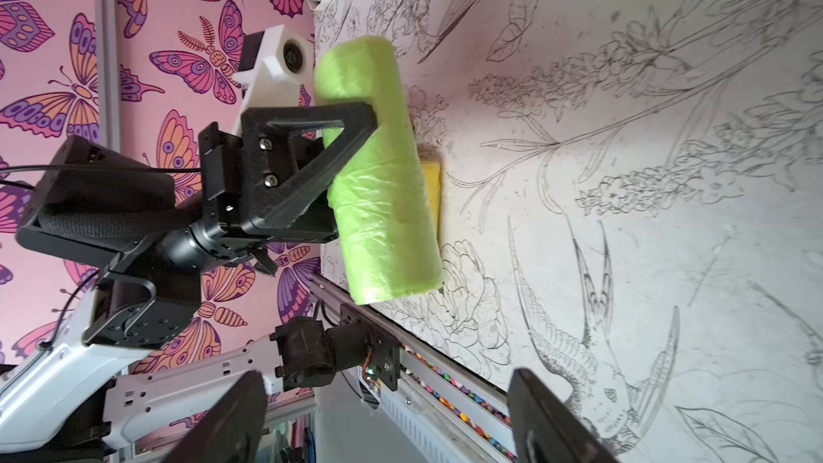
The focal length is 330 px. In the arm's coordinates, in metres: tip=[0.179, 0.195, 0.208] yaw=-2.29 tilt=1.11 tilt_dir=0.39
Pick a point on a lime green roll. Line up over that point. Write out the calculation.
Lime green roll: at (378, 200)
Where the gripper would land: (692, 287)
Offset right in the image: about -0.068 m
Offset up in the image: about 0.048 m
Image right, in the arm's axes = (cos(yaw), sin(yaw)) = (cos(-2.29), sin(-2.29)) = (-0.659, -0.752)
Image up, in the arm's axes = (-sin(yaw), cos(yaw)) = (0.752, -0.659)
Move = offset right * image right + offset up * image up = -0.068 * (-0.659, -0.752) + 0.048 * (0.752, -0.659) = (0.081, 0.020) m
Target = tip + move = (0.179, 0.195) + (0.081, 0.020) = (0.260, 0.215) m
Length of the move = sqrt(0.081^2 + 0.020^2) = 0.083 m
Lined up to begin with (within 0.02 m)? 0.083 >= 0.02, so no
